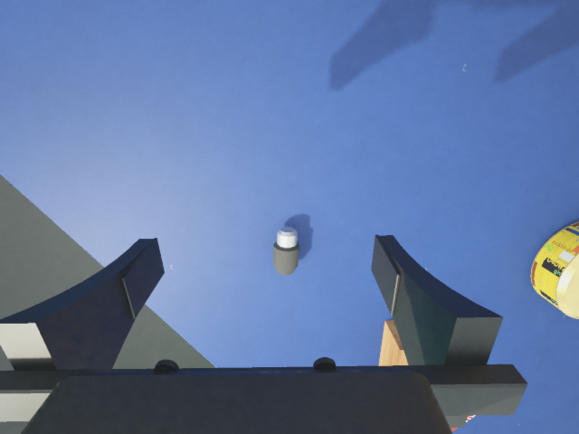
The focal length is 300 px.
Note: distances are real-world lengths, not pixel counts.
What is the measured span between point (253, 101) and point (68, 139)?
0.440ft

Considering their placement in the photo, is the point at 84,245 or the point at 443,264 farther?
the point at 443,264

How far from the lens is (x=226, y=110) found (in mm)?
213

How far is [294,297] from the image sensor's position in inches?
10.88

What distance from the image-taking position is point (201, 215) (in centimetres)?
24.1

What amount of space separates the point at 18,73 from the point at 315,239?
0.772ft

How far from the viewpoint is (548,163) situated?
0.241 metres

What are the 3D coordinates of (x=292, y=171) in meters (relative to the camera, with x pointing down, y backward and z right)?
(-0.035, -0.232, 0.002)

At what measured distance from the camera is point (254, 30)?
0.196m

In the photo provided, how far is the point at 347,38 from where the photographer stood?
7.89 inches

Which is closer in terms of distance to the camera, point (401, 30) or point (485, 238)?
point (401, 30)

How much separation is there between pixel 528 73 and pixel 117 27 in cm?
28.1

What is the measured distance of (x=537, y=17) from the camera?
0.664ft

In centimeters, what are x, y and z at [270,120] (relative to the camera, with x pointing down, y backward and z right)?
(-6.9, -21.7, -1.4)

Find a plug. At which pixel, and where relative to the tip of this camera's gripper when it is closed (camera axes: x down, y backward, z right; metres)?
[286, 250], offset (0.011, -0.106, 0.007)

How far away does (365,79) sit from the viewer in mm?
210

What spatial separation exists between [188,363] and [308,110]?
1475 millimetres
